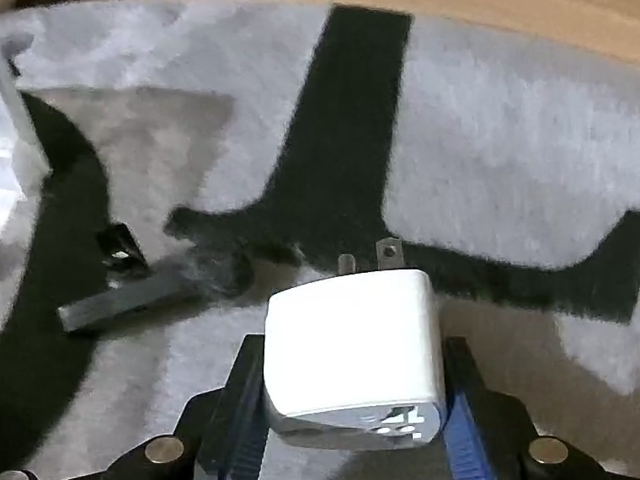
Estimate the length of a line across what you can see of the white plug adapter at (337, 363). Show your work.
Actual span ≈ 3.5 cm
Edges: (263, 371), (440, 353)
Apparent span = √((440 − 263)² + (371 − 353)²) = 178 px
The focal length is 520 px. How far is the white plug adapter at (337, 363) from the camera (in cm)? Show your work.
Distance from the camera = focal length × actual span ÷ apparent span = 520 × 3.5 ÷ 178 = 10.2 cm
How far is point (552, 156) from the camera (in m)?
0.195
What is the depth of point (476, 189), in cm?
18.7
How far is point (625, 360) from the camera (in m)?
0.147
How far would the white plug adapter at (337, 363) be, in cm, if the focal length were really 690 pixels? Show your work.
Distance from the camera = focal length × actual span ÷ apparent span = 690 × 3.5 ÷ 178 = 13.6 cm
